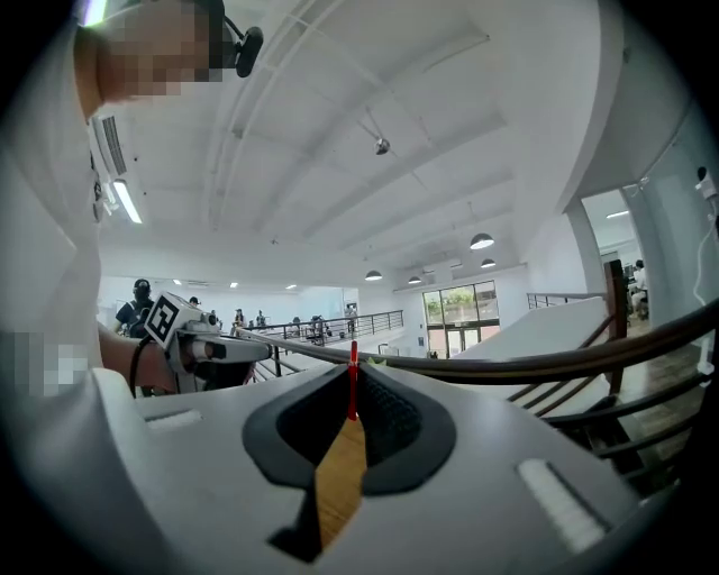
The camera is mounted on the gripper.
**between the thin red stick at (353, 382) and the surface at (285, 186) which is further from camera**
the surface at (285, 186)

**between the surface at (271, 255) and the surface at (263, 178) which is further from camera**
the surface at (271, 255)

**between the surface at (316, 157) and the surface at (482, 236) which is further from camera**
the surface at (482, 236)

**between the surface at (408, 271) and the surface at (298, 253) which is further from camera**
the surface at (408, 271)

